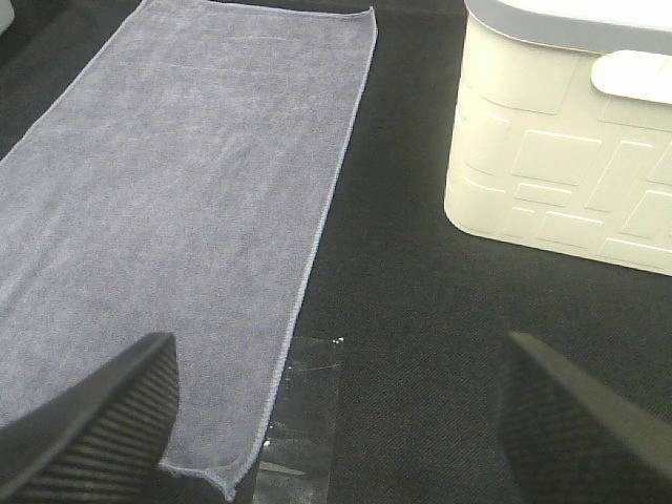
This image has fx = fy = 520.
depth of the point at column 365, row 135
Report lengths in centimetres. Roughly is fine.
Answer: Its depth is about 53 centimetres.
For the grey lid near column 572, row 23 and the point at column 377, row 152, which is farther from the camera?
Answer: The point at column 377, row 152.
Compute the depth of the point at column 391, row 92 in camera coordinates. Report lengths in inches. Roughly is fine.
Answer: The depth is 23 inches.
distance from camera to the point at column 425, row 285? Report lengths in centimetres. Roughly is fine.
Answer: That's 42 centimetres.
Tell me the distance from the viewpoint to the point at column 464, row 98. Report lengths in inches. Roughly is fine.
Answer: Roughly 14 inches.
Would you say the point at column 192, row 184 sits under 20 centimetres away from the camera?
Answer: no
